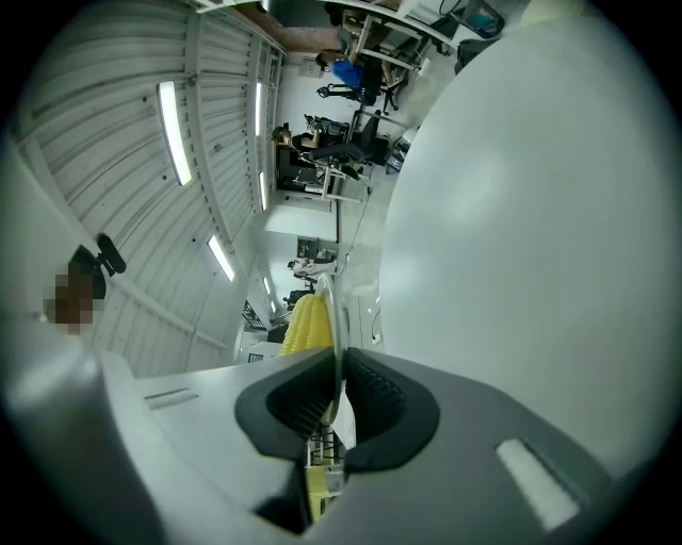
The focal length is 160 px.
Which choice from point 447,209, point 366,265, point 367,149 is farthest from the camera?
point 366,265

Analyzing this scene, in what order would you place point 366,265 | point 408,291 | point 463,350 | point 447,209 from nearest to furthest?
point 463,350 < point 447,209 < point 408,291 < point 366,265

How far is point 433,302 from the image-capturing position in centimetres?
17.4

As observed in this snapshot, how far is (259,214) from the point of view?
4259 mm

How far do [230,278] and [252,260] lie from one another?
180.0 cm

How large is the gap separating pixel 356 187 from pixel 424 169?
3.386m

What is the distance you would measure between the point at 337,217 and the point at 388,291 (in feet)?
15.951

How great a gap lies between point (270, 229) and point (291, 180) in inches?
65.07

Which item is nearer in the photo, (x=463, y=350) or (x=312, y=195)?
(x=463, y=350)

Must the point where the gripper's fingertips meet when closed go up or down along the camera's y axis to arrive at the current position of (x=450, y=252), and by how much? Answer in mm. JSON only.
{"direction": "up", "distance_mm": 72}

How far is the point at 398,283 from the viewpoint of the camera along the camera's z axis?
24.9 centimetres

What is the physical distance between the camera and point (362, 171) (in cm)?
276.5

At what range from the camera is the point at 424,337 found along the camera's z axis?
178 mm

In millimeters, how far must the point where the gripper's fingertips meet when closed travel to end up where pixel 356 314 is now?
2316

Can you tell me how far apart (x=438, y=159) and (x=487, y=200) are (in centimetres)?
9.6

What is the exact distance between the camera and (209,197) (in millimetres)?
2069

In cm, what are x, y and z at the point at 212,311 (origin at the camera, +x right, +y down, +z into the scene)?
(-267.0, 83.0, 269.5)

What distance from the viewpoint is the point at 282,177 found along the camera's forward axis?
426.9 cm

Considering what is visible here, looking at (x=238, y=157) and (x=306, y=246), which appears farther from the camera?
(x=306, y=246)

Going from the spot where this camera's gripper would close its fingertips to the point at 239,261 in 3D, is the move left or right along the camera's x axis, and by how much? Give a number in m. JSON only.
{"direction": "left", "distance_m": 2.416}

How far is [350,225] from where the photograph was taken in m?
3.402

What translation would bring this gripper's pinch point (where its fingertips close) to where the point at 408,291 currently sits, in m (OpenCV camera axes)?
(0.099, -0.023, 0.115)

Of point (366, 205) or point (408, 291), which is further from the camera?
point (366, 205)

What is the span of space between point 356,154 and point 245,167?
10.652 ft

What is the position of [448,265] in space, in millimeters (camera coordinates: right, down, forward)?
(112, -5, 157)

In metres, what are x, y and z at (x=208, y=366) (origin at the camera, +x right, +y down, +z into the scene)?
(-2.838, 2.013, 2.479)

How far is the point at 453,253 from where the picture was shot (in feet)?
0.495
